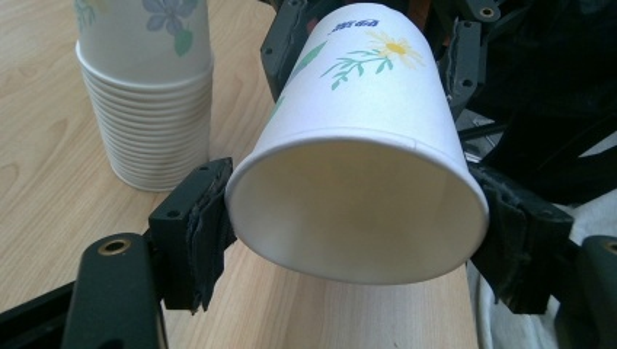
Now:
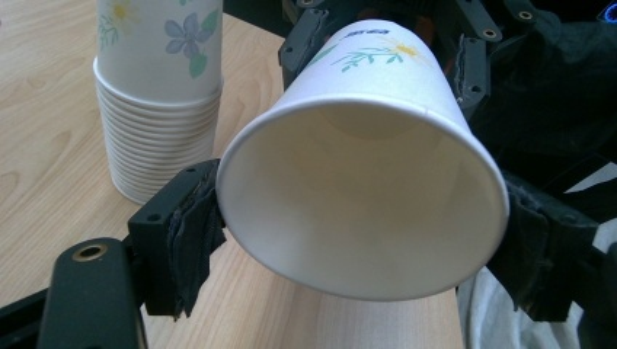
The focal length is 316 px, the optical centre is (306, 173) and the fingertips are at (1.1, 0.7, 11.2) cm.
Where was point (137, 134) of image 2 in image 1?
[130, 119]
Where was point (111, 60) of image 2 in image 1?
[92, 42]
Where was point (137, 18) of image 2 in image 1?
out of view
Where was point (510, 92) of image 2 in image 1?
[520, 49]
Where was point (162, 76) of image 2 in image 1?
[147, 56]
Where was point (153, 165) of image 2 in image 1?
[150, 149]
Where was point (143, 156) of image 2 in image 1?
[139, 141]
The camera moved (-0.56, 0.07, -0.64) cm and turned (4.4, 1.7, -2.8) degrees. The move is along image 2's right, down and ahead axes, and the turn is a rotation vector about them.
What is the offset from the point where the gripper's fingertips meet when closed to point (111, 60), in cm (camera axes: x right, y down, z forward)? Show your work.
Match in image 1: (92, 42)
Lens distortion: small
Without the rotation = (92, 42) rotated by (-4.4, -1.7, 2.8) degrees = (91, 57)
Disparity in x = 91 − 111 = -20 px
Pixels from centre = 91 − 306 = -215 px
Depth = (focal length × move right − pixels from centre × move ahead) ÷ disparity = (316 × (-0.56) − (-215) × (-0.64)) ÷ (-20) = (-176.96 − 137.6) ÷ (-20) = -314.56 ÷ (-20) = 15.7 cm
Right of the camera ≈ -9.8 cm
Down from the camera ≈ -5.7 cm
From the fingertips = (right, down, depth) − fingertips = (-9.8, -5.7, 15.7) − (1.1, 0.7, 11.2) = (-10.9, -6.4, 4.5) cm
Between the fingers? no
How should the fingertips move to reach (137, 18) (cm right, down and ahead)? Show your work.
Match in image 1: out of view, so can't triangulate
Estimated depth ≈ 14.2 cm
Right of the camera ≈ -7.7 cm
Down from the camera ≈ -7.1 cm
From the fingertips = (right, down, depth) − fingertips = (-7.7, -7.1, 14.2) − (1.1, 0.7, 11.2) = (-8.8, -7.8, 3.0) cm
Between the fingers? no
